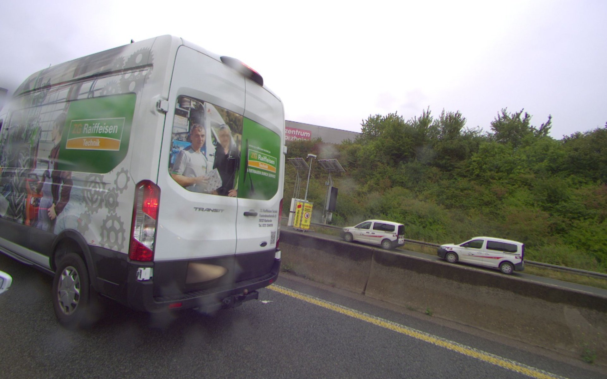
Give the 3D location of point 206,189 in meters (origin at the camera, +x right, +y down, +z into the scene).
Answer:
(-0.87, -0.08, 2.75)

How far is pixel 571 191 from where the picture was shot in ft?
77.9

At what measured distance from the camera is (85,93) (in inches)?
122

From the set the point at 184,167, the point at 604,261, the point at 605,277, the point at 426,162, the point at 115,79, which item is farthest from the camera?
the point at 426,162

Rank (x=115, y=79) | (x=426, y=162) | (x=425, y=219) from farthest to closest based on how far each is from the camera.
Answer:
(x=426, y=162)
(x=425, y=219)
(x=115, y=79)

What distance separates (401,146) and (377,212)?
1089cm

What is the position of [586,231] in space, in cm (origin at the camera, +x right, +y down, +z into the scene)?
(1881, 220, 2086)

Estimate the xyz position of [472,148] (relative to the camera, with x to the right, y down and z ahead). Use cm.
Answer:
(1756, -503, 3268)

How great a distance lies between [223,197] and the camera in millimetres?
2911

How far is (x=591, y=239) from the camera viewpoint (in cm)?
2077

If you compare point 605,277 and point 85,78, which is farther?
point 605,277

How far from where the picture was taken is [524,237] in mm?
22099

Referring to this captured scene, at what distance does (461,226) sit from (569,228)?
6860mm

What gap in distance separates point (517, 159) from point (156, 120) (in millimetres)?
32965

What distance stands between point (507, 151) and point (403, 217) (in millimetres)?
12161

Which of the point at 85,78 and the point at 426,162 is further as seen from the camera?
the point at 426,162

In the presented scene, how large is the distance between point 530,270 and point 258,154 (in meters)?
21.4

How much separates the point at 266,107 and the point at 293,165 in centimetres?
77

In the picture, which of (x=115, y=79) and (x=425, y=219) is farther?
(x=425, y=219)

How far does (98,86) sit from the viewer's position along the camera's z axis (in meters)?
2.99

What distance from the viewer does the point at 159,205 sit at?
99.3 inches

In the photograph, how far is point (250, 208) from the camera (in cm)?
322

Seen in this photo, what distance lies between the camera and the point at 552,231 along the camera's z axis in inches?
893
